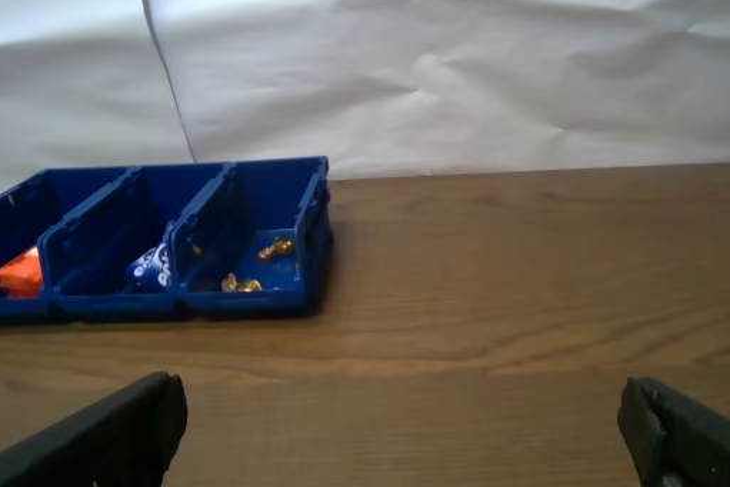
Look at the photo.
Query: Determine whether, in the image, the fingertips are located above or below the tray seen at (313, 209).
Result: below
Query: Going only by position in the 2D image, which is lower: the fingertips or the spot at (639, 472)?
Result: the spot at (639, 472)
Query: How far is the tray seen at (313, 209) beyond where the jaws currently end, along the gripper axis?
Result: 28 centimetres
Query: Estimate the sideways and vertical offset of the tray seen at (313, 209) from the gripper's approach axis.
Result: left 8 centimetres, then down 9 centimetres
